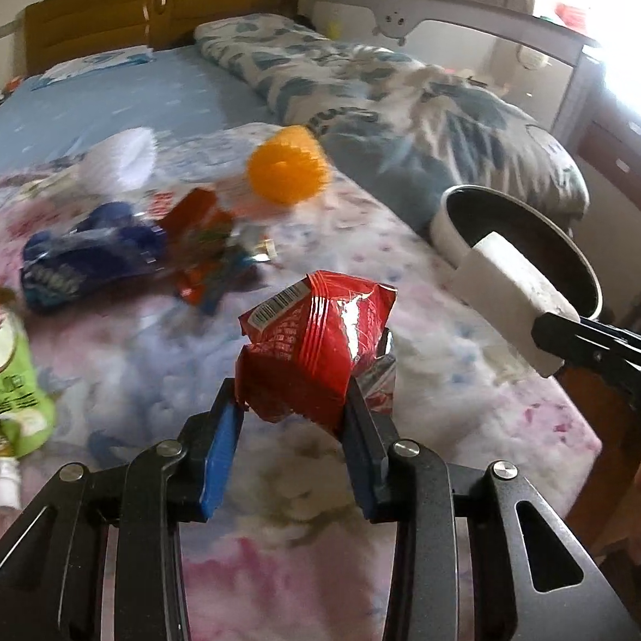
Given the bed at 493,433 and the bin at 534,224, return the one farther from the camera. Of the bed at 493,433 and the bin at 534,224, the more distant from the viewpoint is the bin.
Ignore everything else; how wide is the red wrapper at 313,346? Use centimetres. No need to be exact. The span of the red wrapper at 313,346 from edge to edge is 5cm.
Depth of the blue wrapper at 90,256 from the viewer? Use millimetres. The camera sees the blue wrapper at 90,256 at a depth of 170mm.
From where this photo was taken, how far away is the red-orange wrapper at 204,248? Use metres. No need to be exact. Measured from the camera, the red-orange wrapper at 204,248 is 0.20m away.
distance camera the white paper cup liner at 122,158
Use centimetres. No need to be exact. The depth of the white paper cup liner at 122,158 is 25cm.
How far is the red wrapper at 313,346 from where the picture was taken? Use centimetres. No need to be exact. The camera sees the red wrapper at 313,346 at a depth of 10cm.
